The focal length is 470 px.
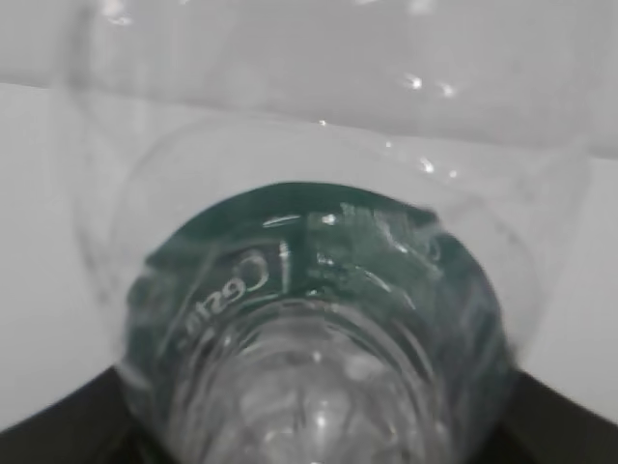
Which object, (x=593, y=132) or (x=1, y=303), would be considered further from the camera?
(x=593, y=132)

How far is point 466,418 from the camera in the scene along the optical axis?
76 millimetres

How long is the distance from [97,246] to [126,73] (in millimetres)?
224

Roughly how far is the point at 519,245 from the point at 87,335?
188 mm

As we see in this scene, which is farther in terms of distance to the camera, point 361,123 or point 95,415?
point 361,123

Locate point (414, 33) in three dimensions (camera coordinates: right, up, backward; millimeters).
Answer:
(69, 119, -315)

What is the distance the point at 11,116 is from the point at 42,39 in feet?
0.311

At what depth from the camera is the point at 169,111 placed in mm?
384

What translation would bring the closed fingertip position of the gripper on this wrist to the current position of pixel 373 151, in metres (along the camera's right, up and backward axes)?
(0.044, 0.069, -0.205)

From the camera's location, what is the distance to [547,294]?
0.194 meters

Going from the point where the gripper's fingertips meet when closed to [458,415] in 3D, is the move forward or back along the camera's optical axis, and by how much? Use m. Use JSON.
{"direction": "back", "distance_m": 0.041}

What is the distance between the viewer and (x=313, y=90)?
0.356 m

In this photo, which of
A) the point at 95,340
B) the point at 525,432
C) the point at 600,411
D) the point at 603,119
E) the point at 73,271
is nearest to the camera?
the point at 525,432

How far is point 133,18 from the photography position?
0.368 metres

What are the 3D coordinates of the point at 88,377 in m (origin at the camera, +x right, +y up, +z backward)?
(-0.073, -0.054, -0.157)

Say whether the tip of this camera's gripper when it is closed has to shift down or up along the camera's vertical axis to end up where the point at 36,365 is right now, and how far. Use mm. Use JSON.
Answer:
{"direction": "down", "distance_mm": 26}

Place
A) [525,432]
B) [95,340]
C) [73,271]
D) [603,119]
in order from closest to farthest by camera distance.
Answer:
[525,432] < [95,340] < [73,271] < [603,119]

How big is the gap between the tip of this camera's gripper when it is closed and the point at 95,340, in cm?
9.3

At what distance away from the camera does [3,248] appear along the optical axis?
0.215 meters

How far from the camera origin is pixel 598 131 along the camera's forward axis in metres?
0.316

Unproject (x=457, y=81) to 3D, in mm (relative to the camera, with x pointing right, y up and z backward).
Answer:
(100, 90, -324)

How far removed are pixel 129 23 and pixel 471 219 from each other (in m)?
0.298

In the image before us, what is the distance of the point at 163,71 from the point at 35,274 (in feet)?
0.755

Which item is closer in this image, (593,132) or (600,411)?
(600,411)

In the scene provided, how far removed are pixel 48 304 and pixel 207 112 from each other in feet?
0.761

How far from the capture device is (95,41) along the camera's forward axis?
1.274 ft

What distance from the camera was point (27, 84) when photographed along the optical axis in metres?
0.438
